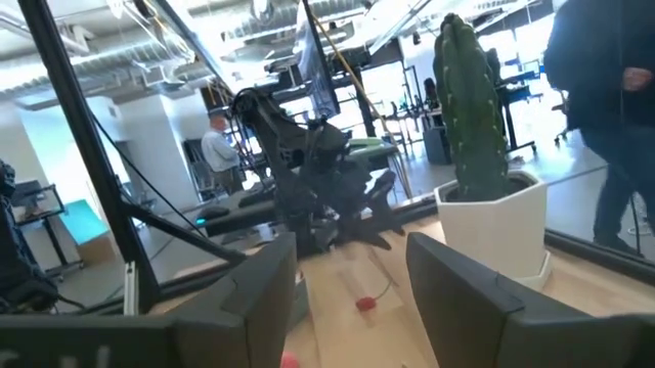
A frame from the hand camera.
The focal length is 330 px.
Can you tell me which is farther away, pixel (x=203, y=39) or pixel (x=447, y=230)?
pixel (x=203, y=39)
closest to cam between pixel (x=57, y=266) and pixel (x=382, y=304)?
pixel (x=382, y=304)
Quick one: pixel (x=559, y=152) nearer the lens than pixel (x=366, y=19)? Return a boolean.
true
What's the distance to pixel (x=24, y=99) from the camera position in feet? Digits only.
13.5
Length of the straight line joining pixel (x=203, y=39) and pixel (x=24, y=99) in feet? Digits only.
7.7
